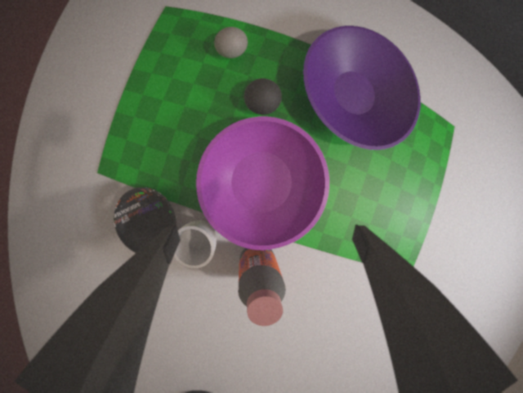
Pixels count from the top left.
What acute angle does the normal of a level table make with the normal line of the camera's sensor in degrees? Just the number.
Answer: 7
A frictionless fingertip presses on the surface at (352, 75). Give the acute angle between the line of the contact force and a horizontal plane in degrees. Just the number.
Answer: 89
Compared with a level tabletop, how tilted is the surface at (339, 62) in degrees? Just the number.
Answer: 37
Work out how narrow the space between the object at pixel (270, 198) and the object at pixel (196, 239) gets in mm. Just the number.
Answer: 6
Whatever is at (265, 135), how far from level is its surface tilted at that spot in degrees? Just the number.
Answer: 48
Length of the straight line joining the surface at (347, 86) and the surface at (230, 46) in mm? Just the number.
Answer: 156
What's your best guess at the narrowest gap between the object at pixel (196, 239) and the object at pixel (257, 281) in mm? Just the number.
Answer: 33
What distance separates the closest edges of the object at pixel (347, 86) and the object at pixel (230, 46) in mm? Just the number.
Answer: 72
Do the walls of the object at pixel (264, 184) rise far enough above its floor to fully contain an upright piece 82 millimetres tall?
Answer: no
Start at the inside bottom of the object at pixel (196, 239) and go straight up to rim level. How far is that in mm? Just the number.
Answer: 46
